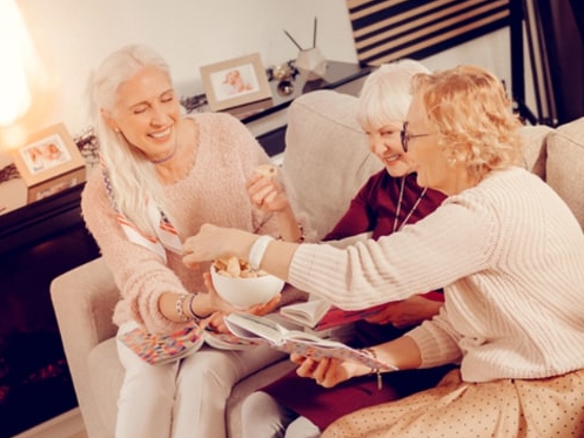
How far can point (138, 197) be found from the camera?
2.98m

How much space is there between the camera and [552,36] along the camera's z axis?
4811 mm

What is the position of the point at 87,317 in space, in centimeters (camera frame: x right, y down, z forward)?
(-54, 26, 335)

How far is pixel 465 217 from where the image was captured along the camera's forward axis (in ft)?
7.24

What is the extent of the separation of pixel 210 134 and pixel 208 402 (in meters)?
0.67

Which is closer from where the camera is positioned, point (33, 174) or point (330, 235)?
point (330, 235)

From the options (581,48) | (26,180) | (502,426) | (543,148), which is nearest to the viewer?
(502,426)

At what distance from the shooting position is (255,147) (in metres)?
3.18

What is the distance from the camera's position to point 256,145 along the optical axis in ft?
10.4

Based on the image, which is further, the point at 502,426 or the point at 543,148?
the point at 543,148

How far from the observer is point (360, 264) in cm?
227

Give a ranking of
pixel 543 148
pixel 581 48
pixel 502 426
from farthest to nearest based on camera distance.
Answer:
1. pixel 581 48
2. pixel 543 148
3. pixel 502 426

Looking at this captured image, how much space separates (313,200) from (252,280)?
2.64ft

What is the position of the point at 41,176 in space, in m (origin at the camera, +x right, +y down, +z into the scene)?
(-0.76, -0.13, 3.90)

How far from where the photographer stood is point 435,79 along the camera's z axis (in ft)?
7.70

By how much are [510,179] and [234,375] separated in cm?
97

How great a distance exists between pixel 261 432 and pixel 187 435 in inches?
12.6

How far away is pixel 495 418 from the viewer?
7.36ft

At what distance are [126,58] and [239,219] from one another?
47 centimetres

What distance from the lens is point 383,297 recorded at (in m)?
2.26

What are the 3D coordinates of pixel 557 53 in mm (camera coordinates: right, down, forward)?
(1027, -640, 4909)

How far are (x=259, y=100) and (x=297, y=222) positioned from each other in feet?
4.06

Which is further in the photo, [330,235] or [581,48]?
[581,48]
